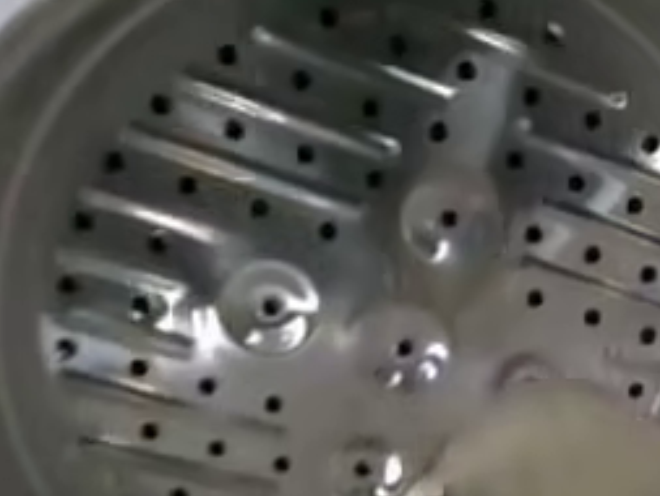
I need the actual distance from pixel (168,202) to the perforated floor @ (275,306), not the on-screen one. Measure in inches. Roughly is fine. About 2 inches apart.
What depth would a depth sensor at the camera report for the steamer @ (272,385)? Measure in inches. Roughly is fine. It's about 13 inches away.
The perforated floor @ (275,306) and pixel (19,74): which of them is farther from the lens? It's the perforated floor @ (275,306).
